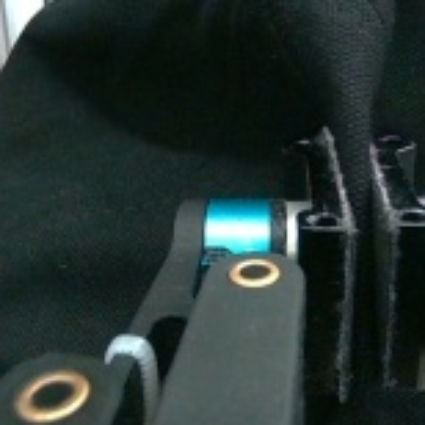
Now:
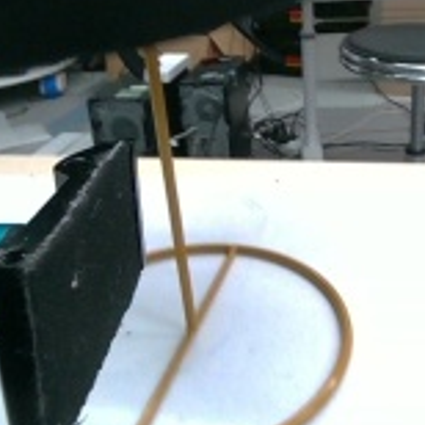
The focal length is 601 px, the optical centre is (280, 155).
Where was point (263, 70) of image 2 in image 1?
out of view
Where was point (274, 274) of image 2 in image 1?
out of view
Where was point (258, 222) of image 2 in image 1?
out of view
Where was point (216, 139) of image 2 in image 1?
out of view
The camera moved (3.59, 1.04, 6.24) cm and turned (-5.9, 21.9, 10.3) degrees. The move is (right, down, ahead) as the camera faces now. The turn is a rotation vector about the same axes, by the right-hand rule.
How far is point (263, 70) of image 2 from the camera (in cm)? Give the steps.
In image 1: out of view, so can't triangulate
Depth ~ 278.2 cm
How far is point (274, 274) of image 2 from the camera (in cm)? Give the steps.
In image 1: out of view, so can't triangulate
Depth ~ 33.8 cm
